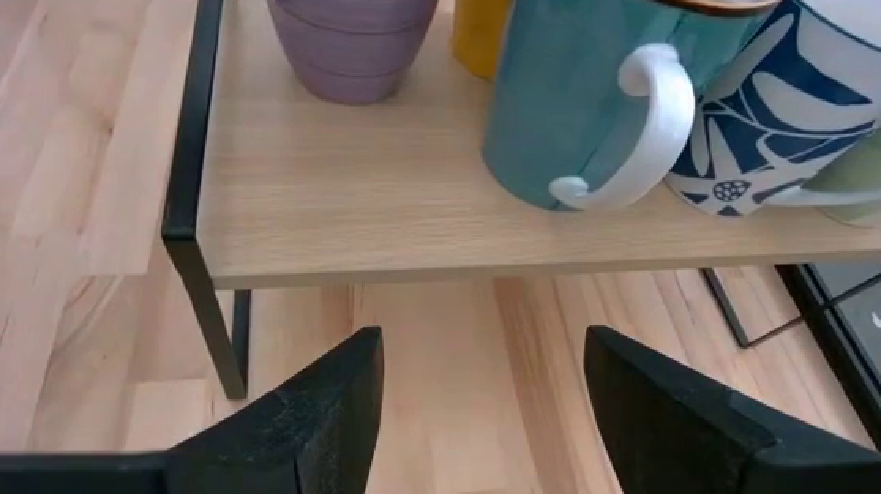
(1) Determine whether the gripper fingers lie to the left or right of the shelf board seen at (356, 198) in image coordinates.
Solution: right
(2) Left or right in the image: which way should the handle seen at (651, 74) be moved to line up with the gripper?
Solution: left
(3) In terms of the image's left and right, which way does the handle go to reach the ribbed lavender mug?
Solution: left
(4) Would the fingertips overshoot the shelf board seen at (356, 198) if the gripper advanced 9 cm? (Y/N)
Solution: N
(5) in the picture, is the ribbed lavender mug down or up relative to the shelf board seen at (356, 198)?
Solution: up
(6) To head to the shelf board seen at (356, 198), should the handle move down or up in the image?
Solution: down
